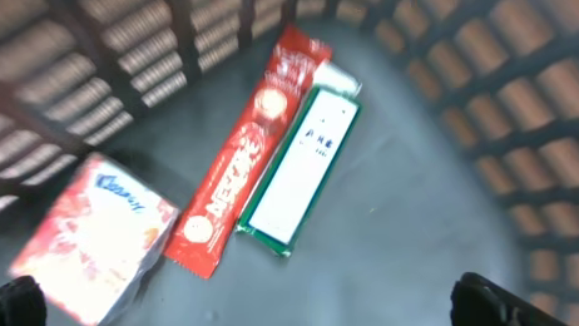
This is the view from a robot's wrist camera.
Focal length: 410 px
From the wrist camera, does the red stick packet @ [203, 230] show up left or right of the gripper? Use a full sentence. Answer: The red stick packet @ [203, 230] is positioned to the gripper's left.
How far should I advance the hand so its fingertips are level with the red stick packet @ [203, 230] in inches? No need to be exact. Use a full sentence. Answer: Depth-wise, along the approach, the red stick packet @ [203, 230] lies in front of the fingers by 4 in.
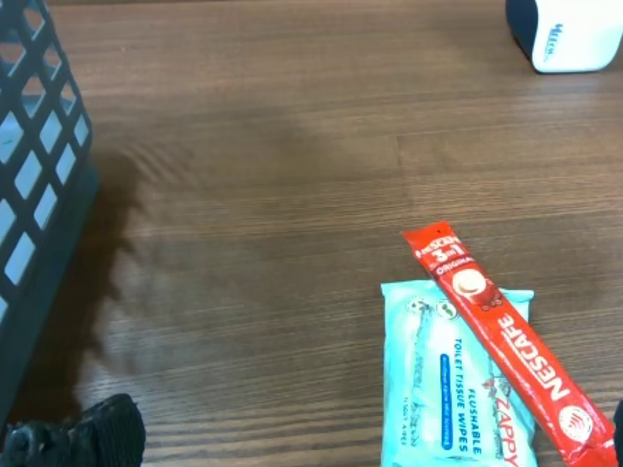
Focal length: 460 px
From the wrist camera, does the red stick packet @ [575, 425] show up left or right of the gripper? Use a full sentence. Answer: The red stick packet @ [575, 425] is positioned to the gripper's right.
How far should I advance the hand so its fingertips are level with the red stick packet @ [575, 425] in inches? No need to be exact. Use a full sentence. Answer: Depth-wise, along the approach, the red stick packet @ [575, 425] lies in front of the fingers by 3 in.
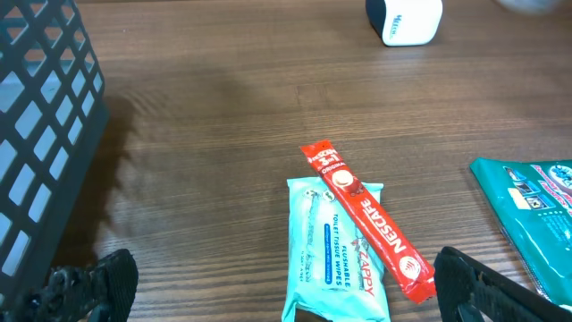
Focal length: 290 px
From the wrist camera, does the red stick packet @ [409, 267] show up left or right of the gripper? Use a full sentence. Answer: The red stick packet @ [409, 267] is positioned to the gripper's right.
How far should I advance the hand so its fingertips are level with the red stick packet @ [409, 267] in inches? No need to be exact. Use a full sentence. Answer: Depth-wise, along the approach, the red stick packet @ [409, 267] lies in front of the fingers by 3 in.
